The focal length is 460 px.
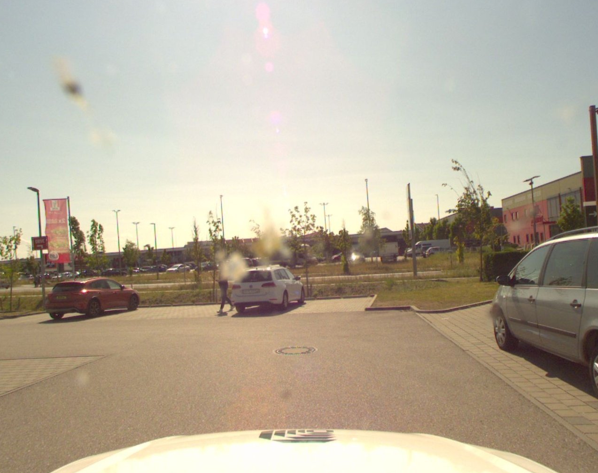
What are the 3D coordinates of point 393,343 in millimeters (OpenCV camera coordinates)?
(1633, 1853, 7889)

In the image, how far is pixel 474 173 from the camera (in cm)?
2233

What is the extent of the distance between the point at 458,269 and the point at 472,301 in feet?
79.7

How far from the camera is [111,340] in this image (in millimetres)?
9941

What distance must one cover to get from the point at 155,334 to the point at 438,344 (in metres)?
6.29

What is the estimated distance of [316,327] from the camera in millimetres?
10329

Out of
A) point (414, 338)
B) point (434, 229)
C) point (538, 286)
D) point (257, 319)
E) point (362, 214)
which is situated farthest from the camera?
point (434, 229)

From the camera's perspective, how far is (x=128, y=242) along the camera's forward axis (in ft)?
199

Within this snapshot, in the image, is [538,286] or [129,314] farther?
[129,314]

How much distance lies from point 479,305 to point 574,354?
7452 mm

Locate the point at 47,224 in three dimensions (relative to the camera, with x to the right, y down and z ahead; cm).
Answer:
(-1556, -71, 2787)

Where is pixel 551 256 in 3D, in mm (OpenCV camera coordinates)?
(3072, 247, 5623)

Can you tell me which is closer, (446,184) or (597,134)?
(597,134)

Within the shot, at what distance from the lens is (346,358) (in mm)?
6866

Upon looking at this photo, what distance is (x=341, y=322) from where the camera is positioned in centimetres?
1095

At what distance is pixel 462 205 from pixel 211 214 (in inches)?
524

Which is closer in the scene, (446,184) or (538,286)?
(538,286)

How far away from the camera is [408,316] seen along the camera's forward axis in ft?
37.5

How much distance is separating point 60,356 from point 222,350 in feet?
9.90

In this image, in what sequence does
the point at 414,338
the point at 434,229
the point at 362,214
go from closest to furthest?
the point at 414,338
the point at 362,214
the point at 434,229

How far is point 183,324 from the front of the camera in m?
12.5

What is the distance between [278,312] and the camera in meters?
14.4

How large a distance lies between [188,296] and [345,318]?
60.1 feet
